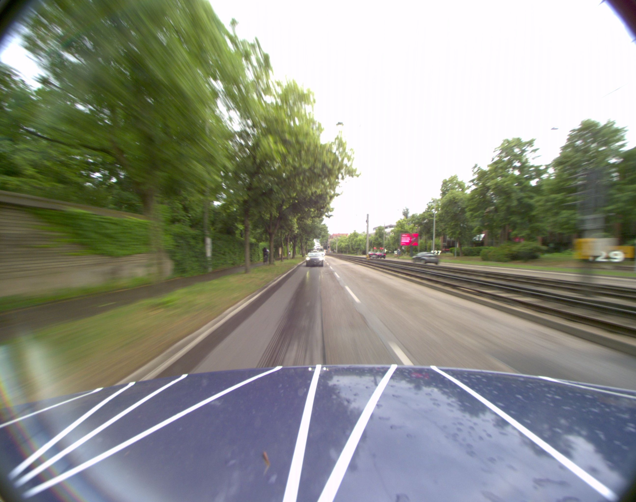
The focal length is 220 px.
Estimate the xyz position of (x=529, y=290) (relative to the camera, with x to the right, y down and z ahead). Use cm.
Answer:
(752, 133, 800)

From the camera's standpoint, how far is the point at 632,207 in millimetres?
18072

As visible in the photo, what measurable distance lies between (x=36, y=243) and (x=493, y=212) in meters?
40.9

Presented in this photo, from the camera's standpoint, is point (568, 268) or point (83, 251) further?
point (568, 268)

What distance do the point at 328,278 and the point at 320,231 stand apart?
24.2m

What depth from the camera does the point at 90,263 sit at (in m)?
6.74

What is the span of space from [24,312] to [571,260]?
116ft

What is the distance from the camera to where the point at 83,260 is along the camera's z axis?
6.55 m

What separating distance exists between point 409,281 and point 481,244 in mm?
45162

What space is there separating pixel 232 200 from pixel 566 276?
21890 mm

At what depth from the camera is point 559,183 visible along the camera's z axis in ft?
70.1

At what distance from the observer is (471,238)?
1518 inches

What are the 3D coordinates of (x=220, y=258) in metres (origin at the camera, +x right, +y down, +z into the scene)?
(-7.00, 0.33, 15.80)

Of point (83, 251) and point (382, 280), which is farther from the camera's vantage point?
point (382, 280)

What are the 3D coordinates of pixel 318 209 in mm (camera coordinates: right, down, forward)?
(-64, -3996, 20485)

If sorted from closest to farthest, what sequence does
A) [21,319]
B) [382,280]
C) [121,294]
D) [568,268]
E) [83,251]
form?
[21,319] → [83,251] → [121,294] → [382,280] → [568,268]

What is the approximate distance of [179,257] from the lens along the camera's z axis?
35.1 ft

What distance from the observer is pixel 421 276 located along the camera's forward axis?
1389cm

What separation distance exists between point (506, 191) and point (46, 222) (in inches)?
1424

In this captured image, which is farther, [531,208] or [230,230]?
[531,208]

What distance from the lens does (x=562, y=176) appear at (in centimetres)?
2099

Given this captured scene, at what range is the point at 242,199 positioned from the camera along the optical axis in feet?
32.2

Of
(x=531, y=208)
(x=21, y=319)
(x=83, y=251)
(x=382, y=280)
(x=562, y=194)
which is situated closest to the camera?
(x=21, y=319)
